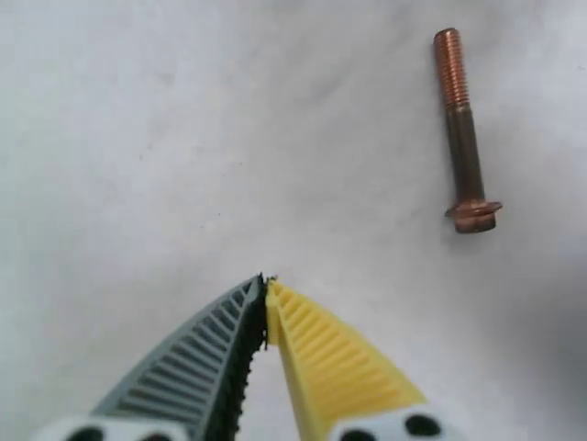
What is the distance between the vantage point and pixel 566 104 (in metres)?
0.167

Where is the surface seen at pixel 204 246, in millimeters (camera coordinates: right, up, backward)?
(-43, -11, -197)

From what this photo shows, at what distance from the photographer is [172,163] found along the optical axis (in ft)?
0.643

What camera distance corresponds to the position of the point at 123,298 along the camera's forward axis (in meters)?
0.206

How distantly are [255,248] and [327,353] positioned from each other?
9.8cm

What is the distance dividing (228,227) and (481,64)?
0.424 ft

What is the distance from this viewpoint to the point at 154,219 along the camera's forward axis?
0.656 feet

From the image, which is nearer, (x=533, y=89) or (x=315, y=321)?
(x=315, y=321)

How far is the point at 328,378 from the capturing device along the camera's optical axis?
93mm

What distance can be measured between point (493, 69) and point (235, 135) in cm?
11.3

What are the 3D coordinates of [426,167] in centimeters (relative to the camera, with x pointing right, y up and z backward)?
(5.6, 2.4, -17.8)

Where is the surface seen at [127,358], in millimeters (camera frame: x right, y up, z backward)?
(-84, -68, -209)

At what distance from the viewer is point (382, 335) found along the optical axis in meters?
0.188

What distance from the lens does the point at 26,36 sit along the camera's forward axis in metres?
0.203

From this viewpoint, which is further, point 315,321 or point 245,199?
point 245,199

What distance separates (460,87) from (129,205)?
0.157 meters

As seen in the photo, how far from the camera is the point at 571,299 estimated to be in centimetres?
17.4

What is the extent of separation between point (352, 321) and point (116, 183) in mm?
130

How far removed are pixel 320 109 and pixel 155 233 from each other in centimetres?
9.8

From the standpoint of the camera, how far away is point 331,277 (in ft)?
0.619
